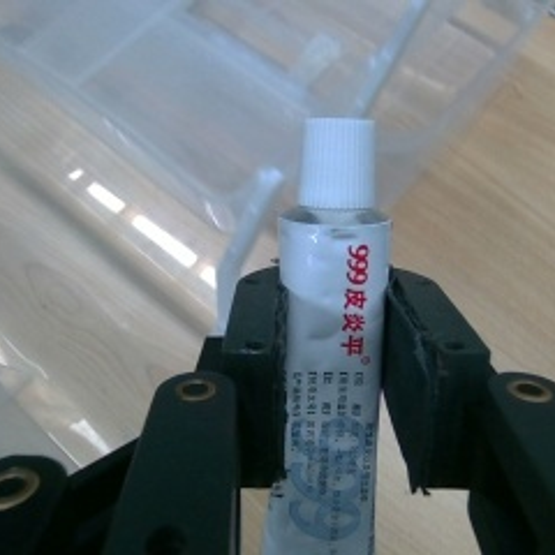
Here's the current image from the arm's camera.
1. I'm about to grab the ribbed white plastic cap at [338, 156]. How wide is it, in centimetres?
It's about 1.4 cm across.
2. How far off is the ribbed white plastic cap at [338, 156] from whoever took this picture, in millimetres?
Maybe 94 mm.
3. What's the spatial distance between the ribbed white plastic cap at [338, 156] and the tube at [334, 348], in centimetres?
They're about 3.6 cm apart.
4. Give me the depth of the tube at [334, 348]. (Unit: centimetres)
9.2 cm.
